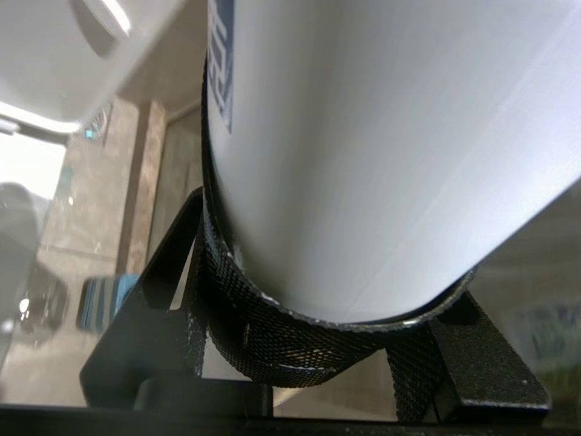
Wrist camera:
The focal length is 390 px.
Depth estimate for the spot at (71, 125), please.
327 mm

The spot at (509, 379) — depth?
76 mm

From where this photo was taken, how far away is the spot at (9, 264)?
348 mm

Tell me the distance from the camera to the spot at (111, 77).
286 mm

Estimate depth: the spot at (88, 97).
300 mm

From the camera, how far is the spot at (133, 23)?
244 mm

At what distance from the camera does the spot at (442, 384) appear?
77 mm

